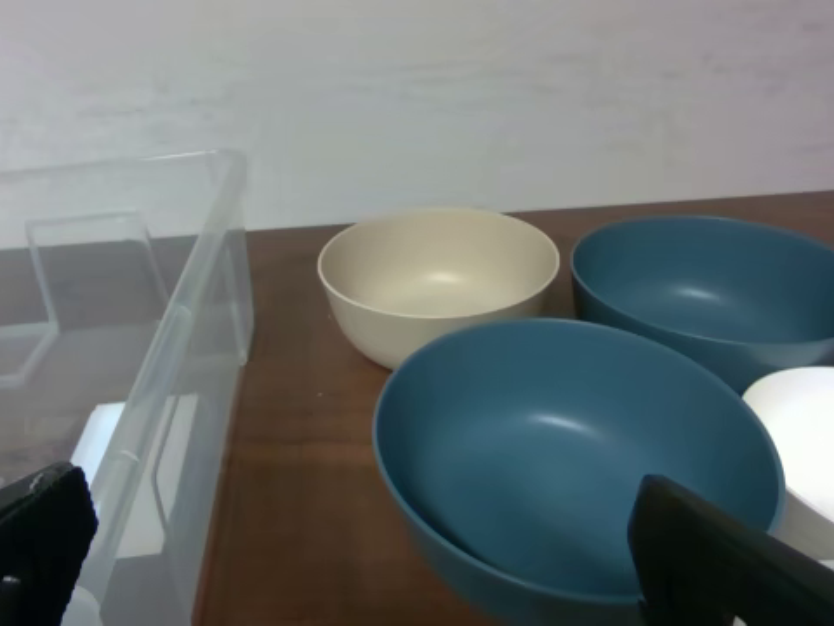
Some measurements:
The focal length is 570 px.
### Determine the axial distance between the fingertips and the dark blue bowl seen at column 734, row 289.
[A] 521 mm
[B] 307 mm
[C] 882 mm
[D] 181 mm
B

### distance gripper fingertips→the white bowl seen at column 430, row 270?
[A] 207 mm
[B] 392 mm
B

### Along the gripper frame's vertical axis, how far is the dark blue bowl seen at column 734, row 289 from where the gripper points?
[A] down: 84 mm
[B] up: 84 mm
A

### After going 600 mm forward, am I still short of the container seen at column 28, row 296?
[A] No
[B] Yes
A

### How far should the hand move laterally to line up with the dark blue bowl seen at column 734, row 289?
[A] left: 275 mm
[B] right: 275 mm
B

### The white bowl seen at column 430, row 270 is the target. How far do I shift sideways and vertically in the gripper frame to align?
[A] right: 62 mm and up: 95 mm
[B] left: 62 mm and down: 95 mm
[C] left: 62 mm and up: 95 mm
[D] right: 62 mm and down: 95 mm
D

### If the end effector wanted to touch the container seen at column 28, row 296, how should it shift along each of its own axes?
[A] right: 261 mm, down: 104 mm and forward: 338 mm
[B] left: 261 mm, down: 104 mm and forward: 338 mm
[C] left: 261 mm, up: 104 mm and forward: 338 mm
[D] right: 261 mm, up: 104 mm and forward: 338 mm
B

